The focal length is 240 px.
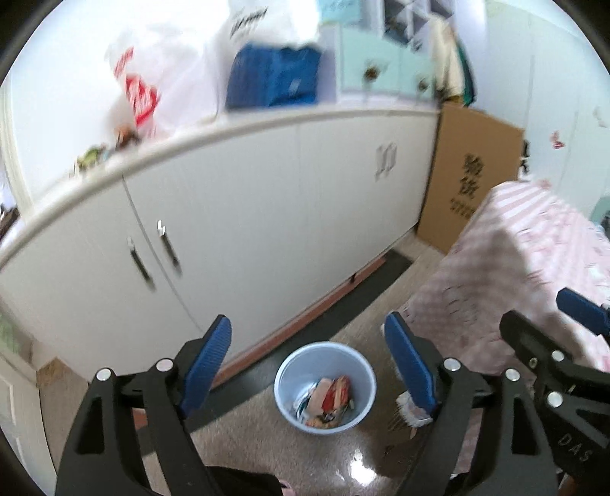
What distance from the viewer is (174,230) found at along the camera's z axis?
40.3cm

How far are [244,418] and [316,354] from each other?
374 millimetres

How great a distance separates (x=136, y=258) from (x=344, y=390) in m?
0.682

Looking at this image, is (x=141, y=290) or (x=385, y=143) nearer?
(x=141, y=290)

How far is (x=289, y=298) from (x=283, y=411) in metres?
0.403

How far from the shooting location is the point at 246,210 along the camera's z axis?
50.2 cm

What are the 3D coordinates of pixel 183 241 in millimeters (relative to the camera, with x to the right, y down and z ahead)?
(-250, -26, 430)

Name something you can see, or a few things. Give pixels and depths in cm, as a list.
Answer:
- pale bin (284, 376): 55.5 cm

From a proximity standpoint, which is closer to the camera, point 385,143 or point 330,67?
point 330,67

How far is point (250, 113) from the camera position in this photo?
51.3 cm

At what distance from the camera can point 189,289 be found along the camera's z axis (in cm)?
49.6

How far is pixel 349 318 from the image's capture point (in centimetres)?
95.8

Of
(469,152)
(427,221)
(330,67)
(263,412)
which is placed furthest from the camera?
(427,221)

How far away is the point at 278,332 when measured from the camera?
2.912 ft

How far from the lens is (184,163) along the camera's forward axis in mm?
354

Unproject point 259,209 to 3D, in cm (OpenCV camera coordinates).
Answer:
(-10.8, -10.4, 52.5)

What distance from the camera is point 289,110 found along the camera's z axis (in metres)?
0.513

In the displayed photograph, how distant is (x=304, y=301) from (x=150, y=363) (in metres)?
0.583
